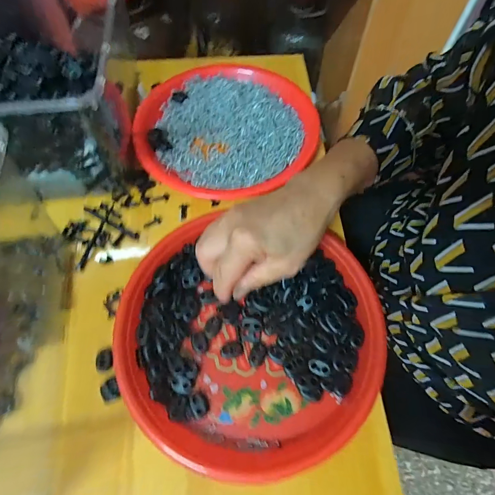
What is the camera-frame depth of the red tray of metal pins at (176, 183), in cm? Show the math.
Edges: (132, 131), (320, 131)
Actual size parallel to the image plane ≈ 23.9 cm
Apparent size = 320 − 132 = 188 px
Focal length ≈ 320 px
Distance = focal length × actual size / apparent size = 320 × 23.9 / 188 = 40.7 cm
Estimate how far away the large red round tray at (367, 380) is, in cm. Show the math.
Edges: (112, 347), (386, 347)
Actual size parallel to the image plane ≈ 25.5 cm
Apparent size = 386 − 112 = 274 px
Distance = focal length × actual size / apparent size = 320 × 25.5 / 274 = 29.8 cm
